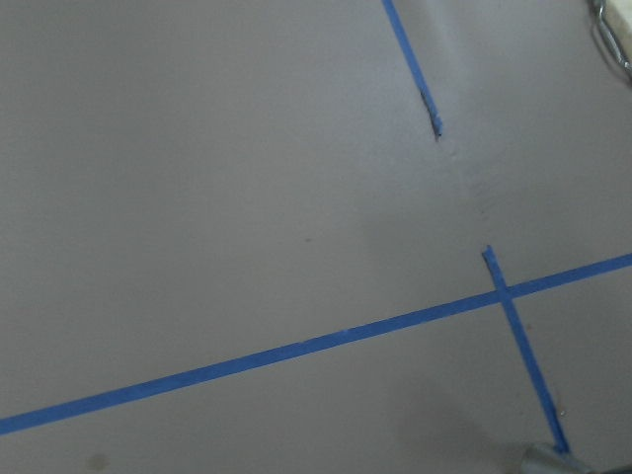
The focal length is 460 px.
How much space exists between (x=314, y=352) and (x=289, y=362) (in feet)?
0.06

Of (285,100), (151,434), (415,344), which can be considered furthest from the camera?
(285,100)

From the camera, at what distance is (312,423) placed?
1.047ft

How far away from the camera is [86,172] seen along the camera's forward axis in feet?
1.19

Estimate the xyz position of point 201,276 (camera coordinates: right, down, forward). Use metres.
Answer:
(-0.086, 0.027, 0.345)

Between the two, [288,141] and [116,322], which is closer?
[116,322]

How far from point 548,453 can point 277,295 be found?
22.8 centimetres

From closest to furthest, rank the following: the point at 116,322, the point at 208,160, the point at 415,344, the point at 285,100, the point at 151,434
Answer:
the point at 151,434
the point at 116,322
the point at 415,344
the point at 208,160
the point at 285,100

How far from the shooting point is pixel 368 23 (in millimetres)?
451

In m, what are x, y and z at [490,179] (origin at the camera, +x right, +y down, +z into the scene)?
(0.154, -0.054, 0.407)

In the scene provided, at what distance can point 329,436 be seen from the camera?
1.042 ft

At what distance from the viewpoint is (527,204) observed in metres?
0.40

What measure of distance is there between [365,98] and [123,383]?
0.31m

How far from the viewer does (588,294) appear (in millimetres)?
380

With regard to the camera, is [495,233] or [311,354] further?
[495,233]

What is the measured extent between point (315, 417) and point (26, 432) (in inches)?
7.44

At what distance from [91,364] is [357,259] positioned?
0.21 m

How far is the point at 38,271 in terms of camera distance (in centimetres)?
33.2

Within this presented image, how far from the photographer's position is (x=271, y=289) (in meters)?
0.35

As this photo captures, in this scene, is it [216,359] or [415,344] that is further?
[415,344]

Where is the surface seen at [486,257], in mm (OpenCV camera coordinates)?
(140, 15, 380)

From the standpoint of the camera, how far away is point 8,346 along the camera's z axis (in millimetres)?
312

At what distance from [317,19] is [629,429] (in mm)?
439
